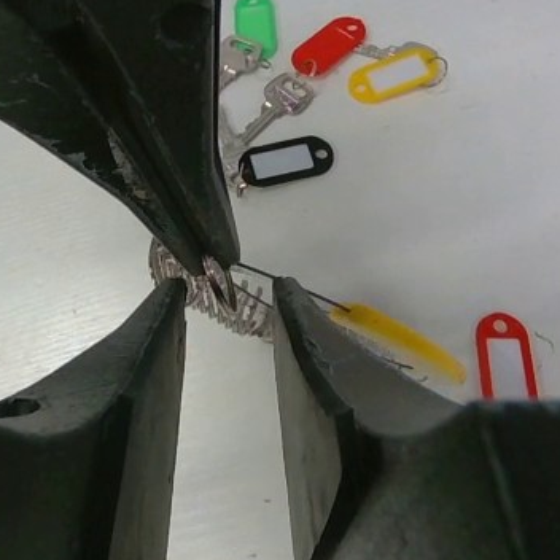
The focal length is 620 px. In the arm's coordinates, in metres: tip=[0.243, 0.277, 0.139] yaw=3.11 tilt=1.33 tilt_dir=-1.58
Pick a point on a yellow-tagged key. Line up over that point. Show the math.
Yellow-tagged key: pixel (412, 69)
Spot straight below the gripper: (229, 288)
Gap right in the image ~ 0.086 m
Gap up in the image ~ 0.162 m
Image right, in the arm's axes = (cos(yaw), sin(yaw)) = (cos(3.11), sin(3.11)) = (-1.000, 0.032)
Image up, in the arm's axes = (-sin(yaw), cos(yaw)) = (-0.032, -1.000)
Move = gap right * image right + gap up * image up = 0.086 * (-1.000, 0.032) + 0.162 * (-0.032, -1.000) = (-0.091, -0.159) m
New position = tip + move = (0.243, 0.277) + (-0.091, -0.159) = (0.152, 0.118) m
Length of the move = sqrt((-0.091)**2 + (-0.159)**2) = 0.183 m
Lined up before moving (within 0.02 m)? 0.183 >= 0.02, so no
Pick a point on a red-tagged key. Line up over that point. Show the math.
Red-tagged key: pixel (334, 42)
Spot straight below the gripper: (229, 288)
Gap right in the image ~ 0.046 m
Gap up in the image ~ 0.182 m
Image right, in the arm's axes = (cos(yaw), sin(yaw)) = (cos(3.11), sin(3.11)) = (-1.000, 0.032)
Image up, in the arm's axes = (-sin(yaw), cos(yaw)) = (-0.032, -1.000)
Move = gap right * image right + gap up * image up = 0.046 * (-1.000, 0.032) + 0.182 * (-0.032, -1.000) = (-0.052, -0.181) m
New position = tip + move = (0.243, 0.277) + (-0.052, -0.181) = (0.191, 0.096) m
Length of the move = sqrt((-0.052)**2 + (-0.181)**2) = 0.188 m
Lined up before moving (within 0.02 m)? 0.188 >= 0.02, so no
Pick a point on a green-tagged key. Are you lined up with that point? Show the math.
Green-tagged key: pixel (253, 10)
Spot straight below the gripper: (229, 288)
Gap right in the image ~ 0.002 m
Gap up in the image ~ 0.207 m
Image right, in the arm's axes = (cos(yaw), sin(yaw)) = (cos(3.11), sin(3.11)) = (-1.000, 0.032)
Image up, in the arm's axes = (-sin(yaw), cos(yaw)) = (-0.032, -1.000)
Move = gap right * image right + gap up * image up = 0.002 * (-1.000, 0.032) + 0.207 * (-0.032, -1.000) = (-0.009, -0.207) m
New position = tip + move = (0.243, 0.277) + (-0.009, -0.207) = (0.234, 0.070) m
Length of the move = sqrt((-0.009)**2 + (-0.207)**2) = 0.207 m
Lined up (within 0.02 m)? 0.207 >= 0.02, so no
